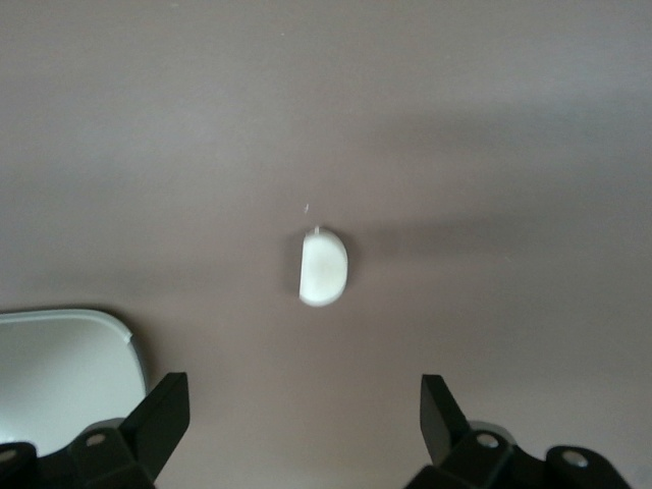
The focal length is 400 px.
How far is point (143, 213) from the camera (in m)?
0.37
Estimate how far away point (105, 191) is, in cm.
36.3
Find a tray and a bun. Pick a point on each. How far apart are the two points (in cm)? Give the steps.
Tray: at (61, 372), depth ≈ 36.2 cm
Bun: at (323, 268), depth ≈ 34.9 cm
Difference across the image ≈ 26.1 cm
Depth difference = 36.2 − 34.9 = 1.3 cm
Total distance = √(difference across the image² + depth difference²) = √(26.1² + 1.3²) = 26.1 cm
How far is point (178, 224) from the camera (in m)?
0.37
